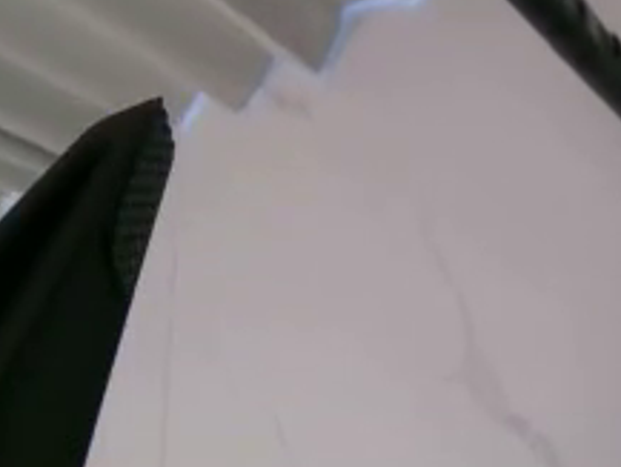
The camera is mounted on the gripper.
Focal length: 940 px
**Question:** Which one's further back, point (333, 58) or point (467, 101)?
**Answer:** point (333, 58)

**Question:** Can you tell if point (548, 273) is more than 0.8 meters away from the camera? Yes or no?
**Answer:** Yes.

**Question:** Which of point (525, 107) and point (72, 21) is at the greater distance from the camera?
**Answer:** point (72, 21)

